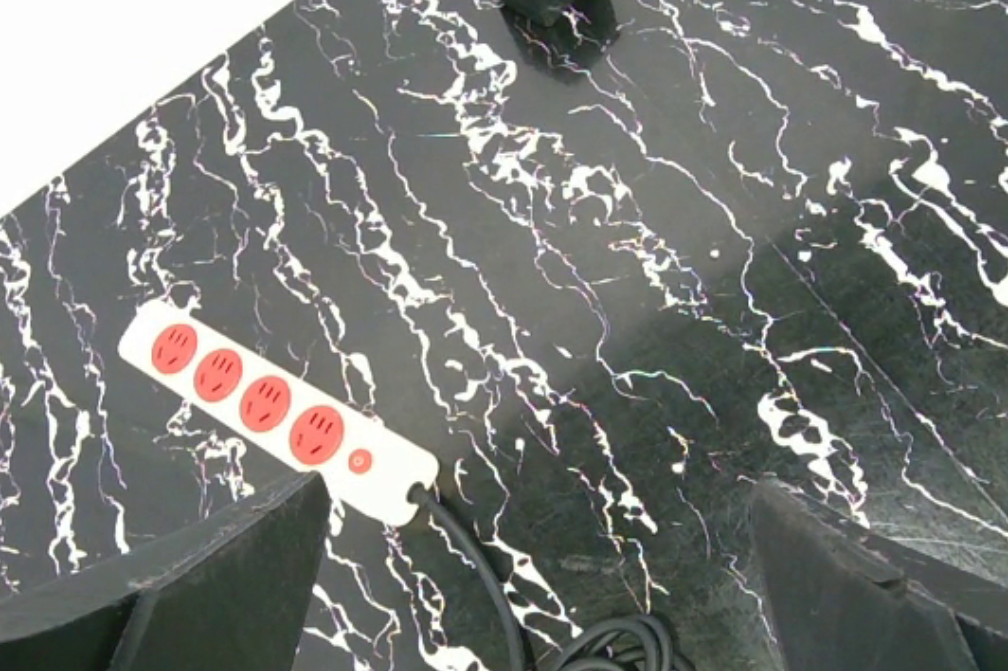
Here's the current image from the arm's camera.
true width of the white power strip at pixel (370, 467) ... 4.5 cm
